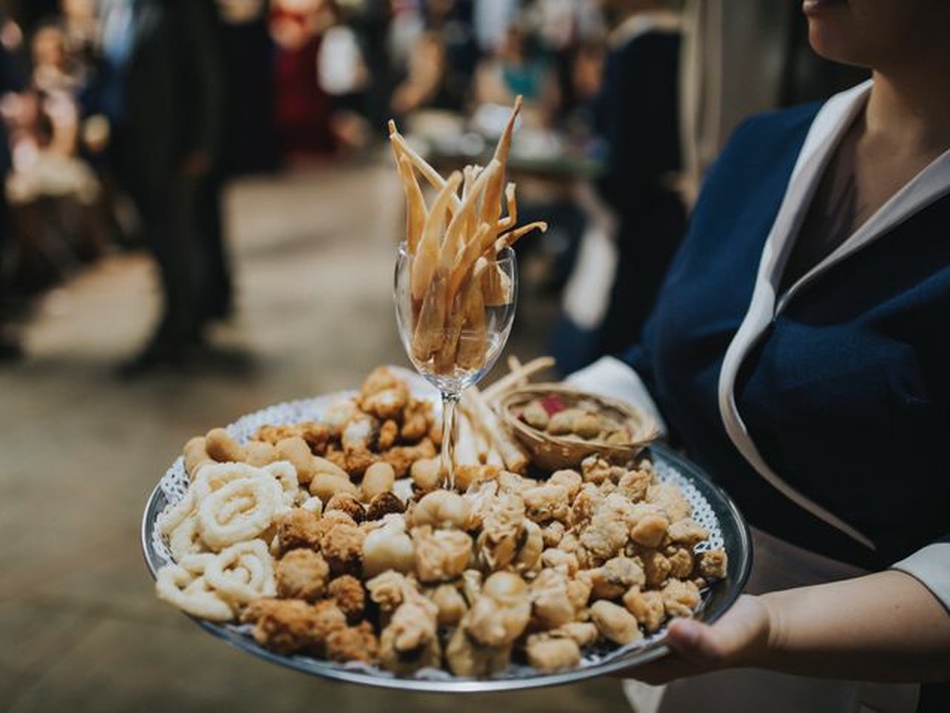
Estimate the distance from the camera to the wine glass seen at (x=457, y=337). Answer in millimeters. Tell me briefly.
949 millimeters.

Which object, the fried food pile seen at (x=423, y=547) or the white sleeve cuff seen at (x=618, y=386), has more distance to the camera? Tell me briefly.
The white sleeve cuff is the farther one.

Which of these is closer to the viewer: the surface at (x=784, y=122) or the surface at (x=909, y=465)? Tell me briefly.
The surface at (x=909, y=465).

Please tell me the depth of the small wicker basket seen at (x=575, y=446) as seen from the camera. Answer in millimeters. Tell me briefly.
The depth is 1052 millimeters.

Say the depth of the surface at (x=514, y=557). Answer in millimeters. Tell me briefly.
896 millimeters, roughly.

